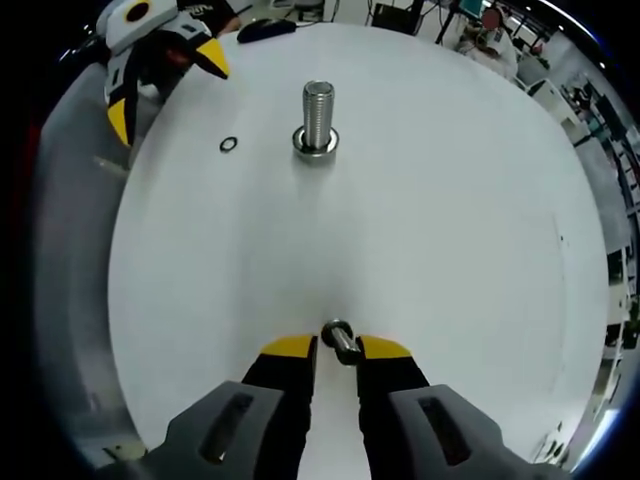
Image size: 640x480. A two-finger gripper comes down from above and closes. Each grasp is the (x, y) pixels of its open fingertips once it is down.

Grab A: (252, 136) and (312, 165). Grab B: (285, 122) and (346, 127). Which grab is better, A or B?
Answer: B

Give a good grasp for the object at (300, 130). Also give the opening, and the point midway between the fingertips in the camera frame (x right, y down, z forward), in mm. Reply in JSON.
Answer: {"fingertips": [[287, 118], [346, 124]], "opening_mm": 41, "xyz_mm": [-7, -86, 130]}

